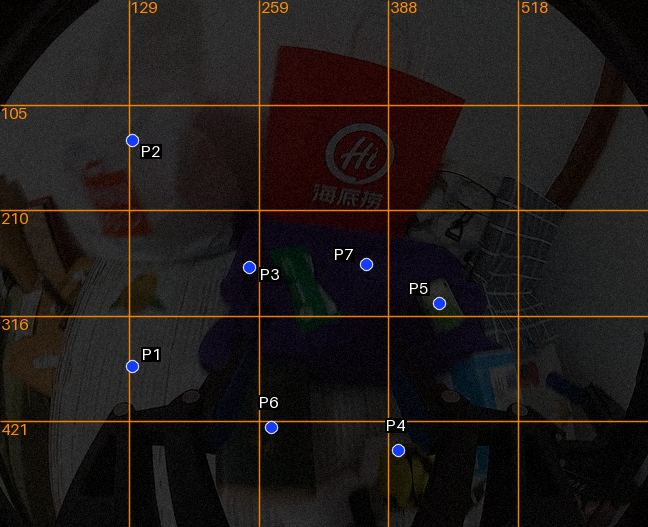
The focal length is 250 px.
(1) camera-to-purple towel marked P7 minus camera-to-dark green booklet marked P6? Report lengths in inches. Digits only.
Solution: 8.4
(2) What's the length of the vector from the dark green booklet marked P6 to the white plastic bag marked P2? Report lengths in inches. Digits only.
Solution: 10.5
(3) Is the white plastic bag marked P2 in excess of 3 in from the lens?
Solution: Yes.
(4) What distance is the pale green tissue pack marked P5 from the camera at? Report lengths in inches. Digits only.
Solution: 12.9
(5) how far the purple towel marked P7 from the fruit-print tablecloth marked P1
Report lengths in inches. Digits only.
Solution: 13.7
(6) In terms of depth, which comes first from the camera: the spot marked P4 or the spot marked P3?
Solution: spot marked P4
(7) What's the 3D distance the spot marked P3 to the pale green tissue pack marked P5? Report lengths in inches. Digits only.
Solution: 10.3
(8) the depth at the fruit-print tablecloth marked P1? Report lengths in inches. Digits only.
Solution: 8.2
